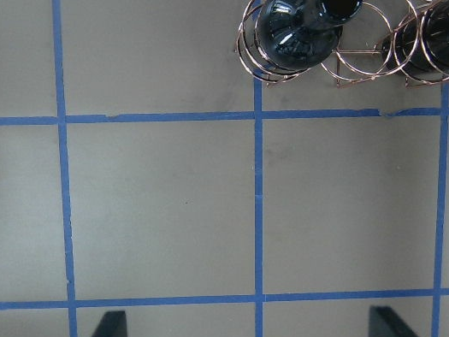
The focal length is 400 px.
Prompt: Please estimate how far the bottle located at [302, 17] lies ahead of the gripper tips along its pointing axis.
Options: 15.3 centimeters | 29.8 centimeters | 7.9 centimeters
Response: 15.3 centimeters

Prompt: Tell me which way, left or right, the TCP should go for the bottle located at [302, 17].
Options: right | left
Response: right

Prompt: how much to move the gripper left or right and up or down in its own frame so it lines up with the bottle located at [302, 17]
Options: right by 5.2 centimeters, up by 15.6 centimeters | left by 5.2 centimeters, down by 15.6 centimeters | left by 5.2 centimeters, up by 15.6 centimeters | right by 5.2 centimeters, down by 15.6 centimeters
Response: right by 5.2 centimeters, up by 15.6 centimeters

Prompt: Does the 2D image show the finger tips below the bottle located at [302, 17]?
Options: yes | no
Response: yes

